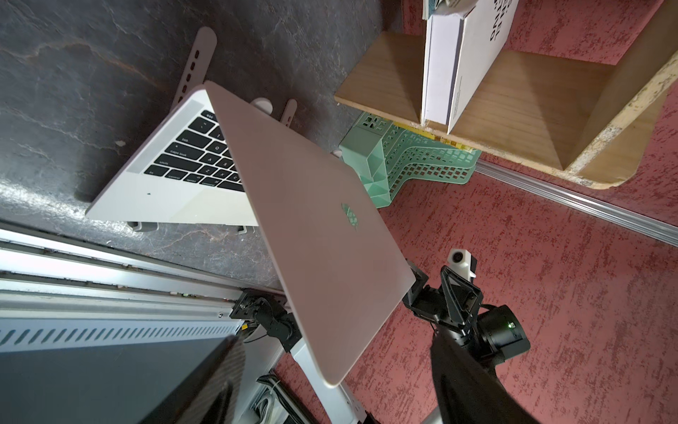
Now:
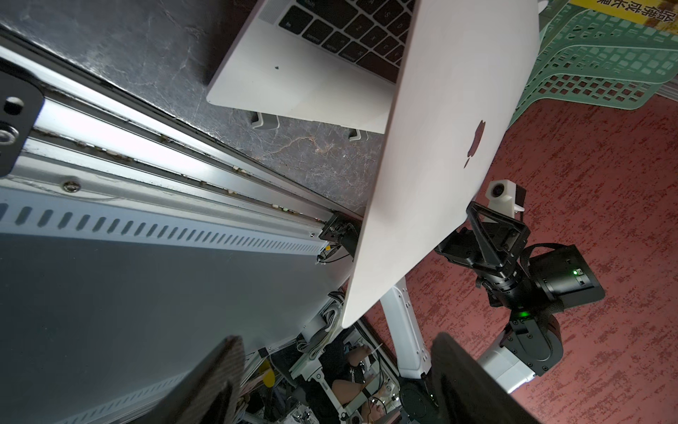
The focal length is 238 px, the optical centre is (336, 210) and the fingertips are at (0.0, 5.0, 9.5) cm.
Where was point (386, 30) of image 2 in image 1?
[229, 170]
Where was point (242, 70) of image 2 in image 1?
[118, 197]
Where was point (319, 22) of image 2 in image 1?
[175, 170]
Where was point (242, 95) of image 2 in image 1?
[121, 212]
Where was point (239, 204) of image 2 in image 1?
[131, 296]
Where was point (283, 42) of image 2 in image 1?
[150, 180]
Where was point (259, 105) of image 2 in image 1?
[138, 217]
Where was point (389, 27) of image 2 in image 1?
[231, 168]
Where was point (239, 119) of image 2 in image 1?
[124, 227]
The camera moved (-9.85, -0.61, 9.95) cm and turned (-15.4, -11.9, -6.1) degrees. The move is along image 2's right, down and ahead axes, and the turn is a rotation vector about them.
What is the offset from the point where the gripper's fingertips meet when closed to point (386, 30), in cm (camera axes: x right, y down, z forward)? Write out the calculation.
Match in image 1: (229, 170)
Lens distortion: small
With the camera's turn undone = (229, 170) rotated by (15.4, 11.9, 6.1) degrees = (286, 95)
Shift in x = 286 - 386 = -100 px
Pixels from centre = 286 - 336 = -50 px
Depth = (focal length * move right - pixels from centre * move ahead) / shift = (238 * (-9.85) - (-50) * 9.95) / (-100) = (-2344.3 - (-497.5)) / (-100) = -1846.8 / (-100) = 18.5 cm
Right of the camera: about 3.8 cm
Down from the camera: about -13.2 cm
Offset = (right, down, depth) - fingertips = (3.8, -13.2, 18.5) - (0.0, 5.0, 9.5) = (3.8, -18.2, 9.0) cm
Between the fingers? no
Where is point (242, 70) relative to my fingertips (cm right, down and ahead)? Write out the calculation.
Match in image 1: (118, 197)
Lens distortion: small
With the camera's turn undone = (118, 197) rotated by (15.4, 11.9, 6.1) degrees = (191, 118)
Shift in x = 191 - 242 = -51 px
Pixels from centre = 191 - 336 = -145 px
Depth = (focal length * move right - pixels from centre * move ahead) / shift = (238 * (-9.85) - (-145) * 9.95) / (-51) = (-2344.3 - (-1442.75)) / (-51) = -901.55 / (-51) = 17.7 cm
Right of the camera: about -7.0 cm
Down from the camera: about -9.8 cm
Offset = (right, down, depth) - fingertips = (-7.0, -9.8, 17.7) - (0.0, 5.0, 9.5) = (-7.0, -14.8, 8.2) cm
Between the fingers? no
